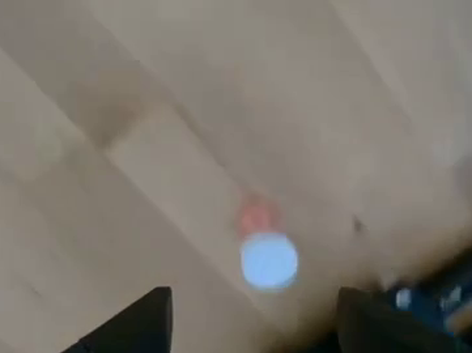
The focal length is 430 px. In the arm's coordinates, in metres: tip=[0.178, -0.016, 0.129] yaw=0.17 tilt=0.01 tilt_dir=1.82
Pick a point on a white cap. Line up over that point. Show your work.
White cap: pixel (266, 259)
Going straight down, the gripper lands at: (240, 178)
Gap right in the image ≈ 0.010 m
Gap up in the image ≈ -0.025 m
Image right, in the arm's axes = (cos(yaw), sin(yaw)) = (cos(0.17), sin(0.17)) = (0.986, 0.169)
Image up, in the arm's axes = (-sin(yaw), cos(yaw)) = (-0.169, 0.986)
Move = gap right · image right + gap up · image up = 0.010 · (0.986, 0.169) + (-0.025) · (-0.169, 0.986) = (0.014, -0.023) m
Target = tip + move = (0.178, -0.016) + (0.014, -0.023) = (0.192, -0.039) m
Distance to move = √(0.014² + (-0.023)²) = 0.027 m
Lined up before the move (within 0.02 m)? 0.027 ≥ 0.02, so no
